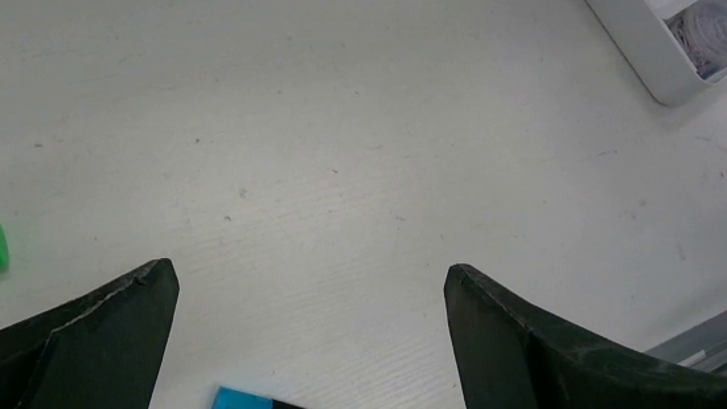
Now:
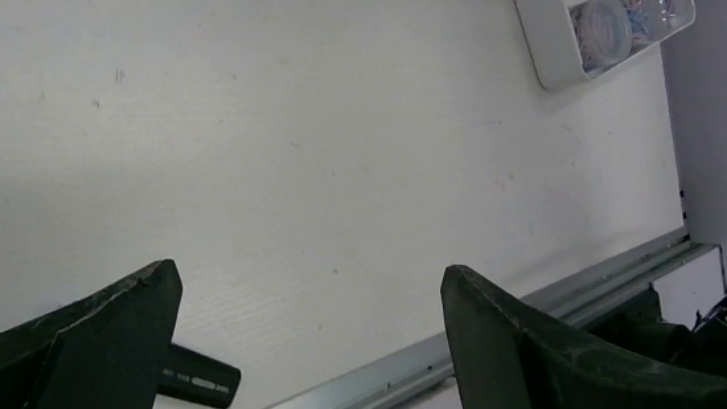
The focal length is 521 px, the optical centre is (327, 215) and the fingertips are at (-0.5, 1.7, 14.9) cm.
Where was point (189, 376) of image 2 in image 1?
out of view
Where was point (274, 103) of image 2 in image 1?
[374, 186]
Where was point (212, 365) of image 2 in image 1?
out of view
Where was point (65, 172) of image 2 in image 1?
[211, 277]
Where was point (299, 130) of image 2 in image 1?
[401, 204]
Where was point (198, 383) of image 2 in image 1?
out of view
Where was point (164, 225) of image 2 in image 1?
[294, 309]
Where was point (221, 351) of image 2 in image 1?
out of view
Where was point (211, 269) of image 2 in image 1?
[341, 342]
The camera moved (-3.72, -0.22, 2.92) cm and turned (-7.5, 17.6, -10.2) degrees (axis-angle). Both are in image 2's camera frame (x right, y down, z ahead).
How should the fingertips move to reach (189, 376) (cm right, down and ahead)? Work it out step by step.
Same point in image 1: out of view, so can't triangulate
Estimated depth ~ 27.4 cm
Right of the camera = (x - centre x) * depth / focal length = (189 - 327) * 27.4 / 521 = -7.3 cm
Down from the camera = (y - centre y) * depth / focal length = (376 - 215) * 27.4 / 521 = 8.5 cm
Offset = (right, down, depth) - fingertips = (-7.3, 8.5, 27.4) - (-0.5, 1.7, 14.9) = (-6.8, 6.8, 12.5) cm
If I closed now, would that point be between the fingertips? no
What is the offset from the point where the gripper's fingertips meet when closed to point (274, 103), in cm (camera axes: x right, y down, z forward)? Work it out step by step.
Same point in image 1: (374, 186)
Lens distortion: small
Corrected for the turn = (374, 186) rotated by (7.5, -17.6, 10.2) degrees = (223, 110)
Parallax in x = 223 - 274 = -51 px
Pixels from centre = 223 - 327 = -104 px
Depth = (focal length * move right - pixels from centre * move ahead) / parallax = (521 * (-3.72) - (-104) * 2.92) / (-51) = (-1938.12 - (-303.68)) / (-51) = -1634.44 / (-51) = 32.0 cm
Right of the camera = (x - centre x) * depth / focal length = (274 - 327) * 32.0 / 521 = -3.3 cm
Down from the camera = (y - centre y) * depth / focal length = (103 - 215) * 32.0 / 521 = -6.9 cm
Offset = (right, down, depth) - fingertips = (-3.3, -6.9, 32.0) - (-0.5, 1.7, 14.9) = (-2.8, -8.6, 17.1) cm
If I closed now, would that point be between the fingertips? no
